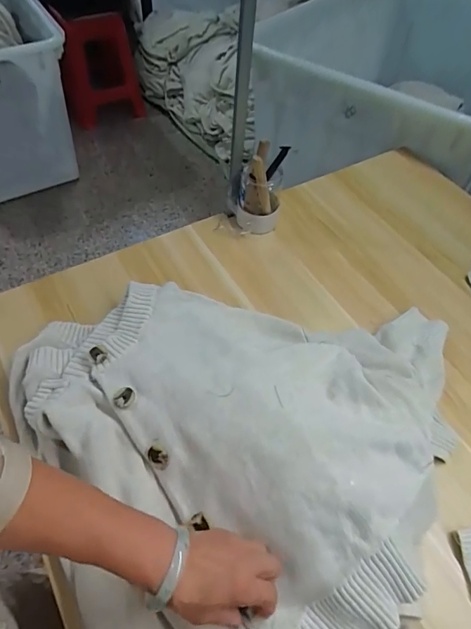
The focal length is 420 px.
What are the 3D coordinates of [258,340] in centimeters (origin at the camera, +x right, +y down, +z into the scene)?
(3.2, 3.6, 59.4)

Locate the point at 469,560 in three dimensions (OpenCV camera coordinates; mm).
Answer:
(278, 292, 504)

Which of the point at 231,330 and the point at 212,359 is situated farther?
the point at 231,330

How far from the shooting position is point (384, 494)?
0.448 metres

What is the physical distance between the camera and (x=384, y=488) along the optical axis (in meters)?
0.451

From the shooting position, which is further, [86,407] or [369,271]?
[369,271]

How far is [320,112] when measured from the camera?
108.9cm

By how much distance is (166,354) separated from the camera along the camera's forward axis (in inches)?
22.01

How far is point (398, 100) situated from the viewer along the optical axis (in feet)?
3.404

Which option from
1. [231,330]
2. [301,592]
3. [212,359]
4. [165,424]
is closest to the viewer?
[301,592]

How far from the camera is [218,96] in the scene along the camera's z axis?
6.906 ft

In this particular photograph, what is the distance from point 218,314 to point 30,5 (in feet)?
5.597

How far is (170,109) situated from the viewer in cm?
237.4

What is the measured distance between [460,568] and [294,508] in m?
0.246

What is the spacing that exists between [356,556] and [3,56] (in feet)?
5.641

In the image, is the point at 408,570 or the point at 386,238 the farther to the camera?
the point at 386,238

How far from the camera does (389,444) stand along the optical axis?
477 mm

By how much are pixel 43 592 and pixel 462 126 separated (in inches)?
45.70

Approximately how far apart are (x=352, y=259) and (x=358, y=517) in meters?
0.513

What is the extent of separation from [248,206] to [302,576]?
0.610m

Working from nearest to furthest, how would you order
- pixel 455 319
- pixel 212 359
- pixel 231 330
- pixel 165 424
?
pixel 165 424 < pixel 212 359 < pixel 231 330 < pixel 455 319

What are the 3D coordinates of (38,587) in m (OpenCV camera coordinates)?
(-0.307, 0.424, 0.659)

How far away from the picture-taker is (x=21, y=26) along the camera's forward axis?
1.622 m
